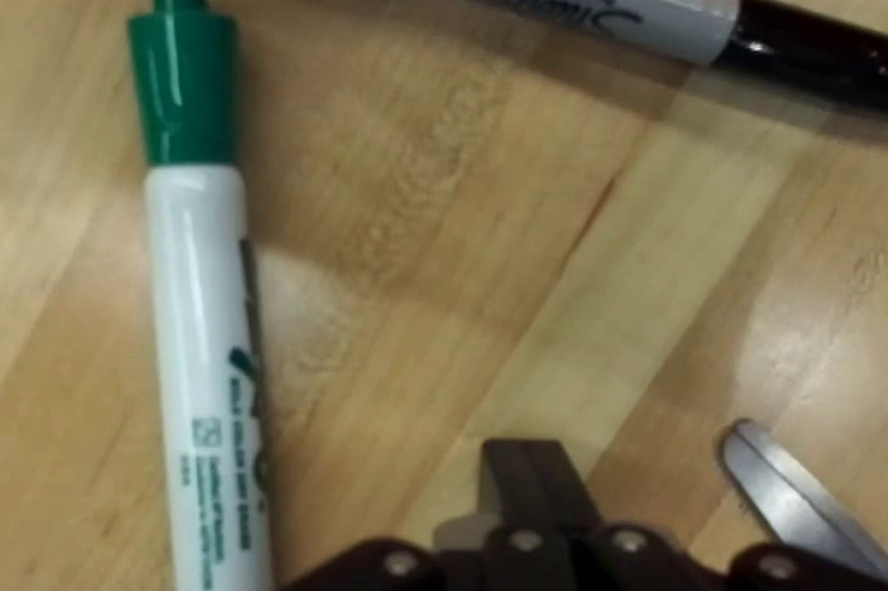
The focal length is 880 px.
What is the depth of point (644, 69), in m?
0.157
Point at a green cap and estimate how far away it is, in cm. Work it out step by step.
Pixel: (180, 36)
Edges: (133, 73), (236, 72)
Span in pixels = √((236 - 133)² + (73 - 72)²) = 103 px
Real span ≈ 1.7 cm
Depth = focal length × real span / span in pixels = 880 × 1.7 / 103 = 14.5 cm
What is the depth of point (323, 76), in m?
0.155
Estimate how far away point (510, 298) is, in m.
0.163
